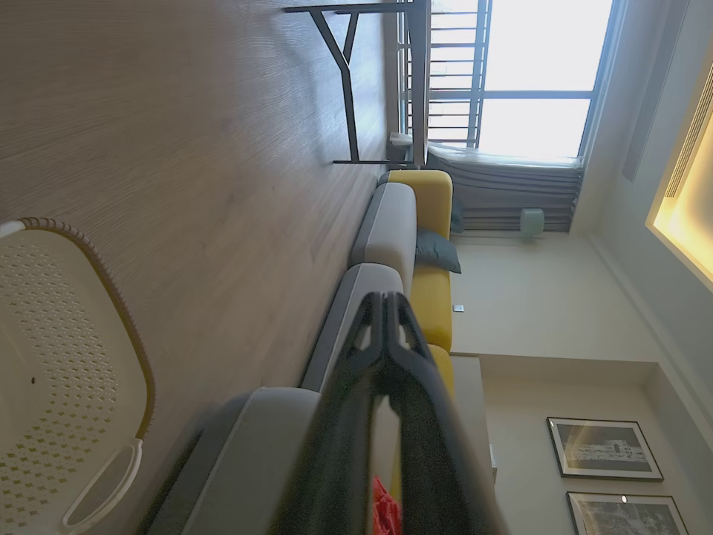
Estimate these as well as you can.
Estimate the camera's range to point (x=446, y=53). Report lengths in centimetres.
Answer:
344 cm
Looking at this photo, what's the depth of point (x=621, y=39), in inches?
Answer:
110 in
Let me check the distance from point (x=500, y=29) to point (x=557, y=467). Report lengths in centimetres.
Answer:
370 cm
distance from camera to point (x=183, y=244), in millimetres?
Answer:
776 mm
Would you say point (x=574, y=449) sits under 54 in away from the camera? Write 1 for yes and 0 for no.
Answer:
0
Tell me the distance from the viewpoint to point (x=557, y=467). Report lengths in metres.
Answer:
2.23 m
